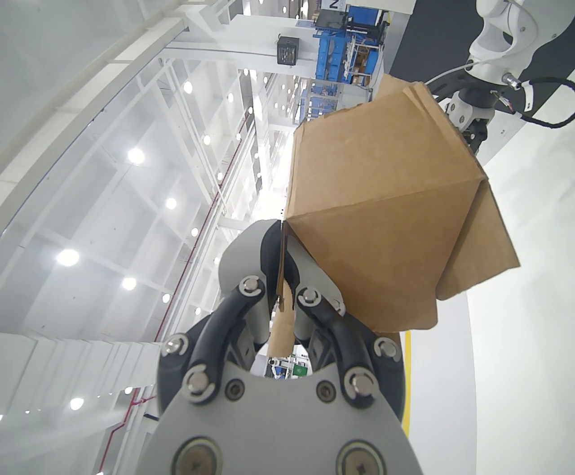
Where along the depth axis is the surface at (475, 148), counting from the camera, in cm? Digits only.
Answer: 33
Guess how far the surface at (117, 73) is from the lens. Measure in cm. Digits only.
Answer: 412
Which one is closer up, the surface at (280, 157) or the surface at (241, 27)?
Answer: surface at (241, 27)
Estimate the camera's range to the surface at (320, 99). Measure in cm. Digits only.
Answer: 561
